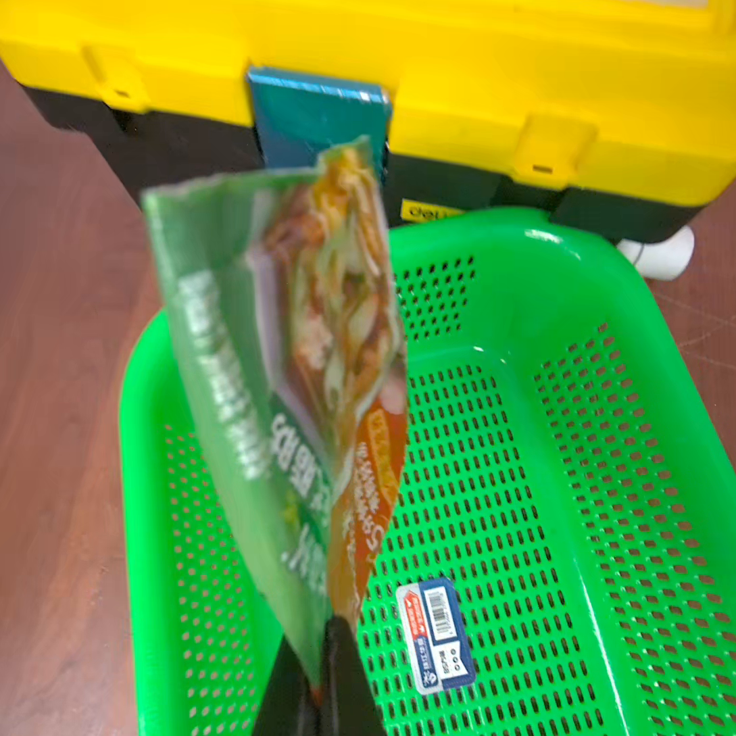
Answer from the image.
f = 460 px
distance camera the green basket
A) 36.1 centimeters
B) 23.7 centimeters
B

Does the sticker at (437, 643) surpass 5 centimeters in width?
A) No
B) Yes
A

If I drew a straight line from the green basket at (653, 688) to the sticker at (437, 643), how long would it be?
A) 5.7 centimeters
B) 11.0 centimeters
B

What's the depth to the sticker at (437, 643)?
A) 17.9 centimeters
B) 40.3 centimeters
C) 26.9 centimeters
C

